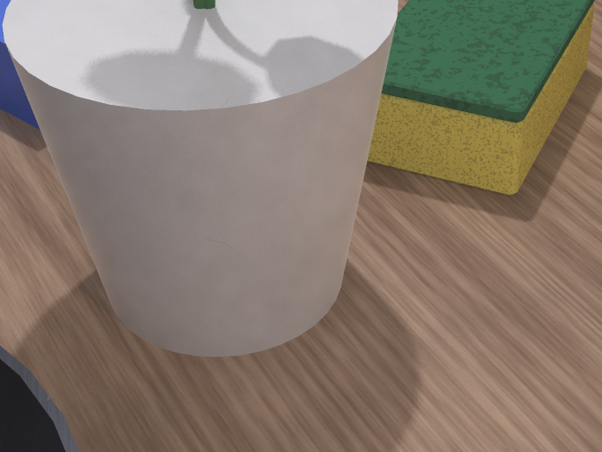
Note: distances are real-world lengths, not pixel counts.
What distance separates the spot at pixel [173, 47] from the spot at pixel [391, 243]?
Approximately 13.0 centimetres

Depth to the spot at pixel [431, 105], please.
Approximately 45.2 centimetres

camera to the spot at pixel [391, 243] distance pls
Approximately 44.1 centimetres

